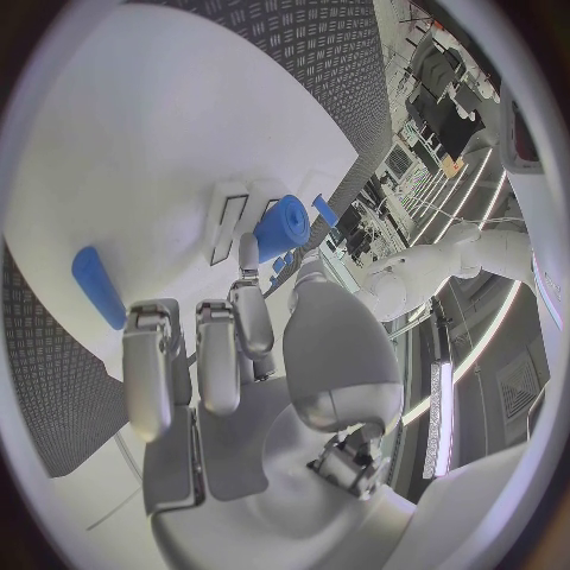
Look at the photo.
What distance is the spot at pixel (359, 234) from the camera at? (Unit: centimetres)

177.3 centimetres

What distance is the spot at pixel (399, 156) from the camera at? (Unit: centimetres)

152.4 centimetres

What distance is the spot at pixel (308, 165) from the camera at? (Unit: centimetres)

14.5 centimetres

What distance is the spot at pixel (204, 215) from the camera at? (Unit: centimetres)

9.6 centimetres

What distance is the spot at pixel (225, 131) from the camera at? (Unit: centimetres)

6.4 centimetres

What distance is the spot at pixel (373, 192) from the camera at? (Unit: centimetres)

62.1 centimetres

